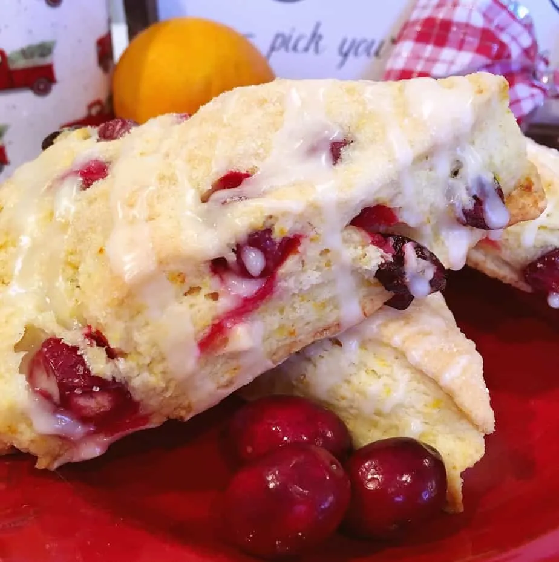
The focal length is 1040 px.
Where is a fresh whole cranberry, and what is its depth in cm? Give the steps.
Location: (285, 501)
Opposite edges: (224, 533), (343, 472)
Size in the image = √((343 - 224)² + (533 - 472)²) = 134 px
Physical size ≈ 2.0 cm
Distance from the camera = focal length × physical size / size in the image = 1040 × 2.0 / 134 = 15.5 cm
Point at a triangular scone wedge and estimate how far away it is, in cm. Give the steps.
Location: (399, 383)
Opposite edges: (292, 356), (492, 411)
Size in the image = √((492 - 292)² + (411 - 356)²) = 207 px
Physical size ≈ 3.5 cm
Distance from the camera = focal length × physical size / size in the image = 1040 × 3.5 / 207 = 17.6 cm
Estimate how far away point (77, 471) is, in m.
0.175
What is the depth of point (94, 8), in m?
0.235
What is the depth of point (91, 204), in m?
0.175
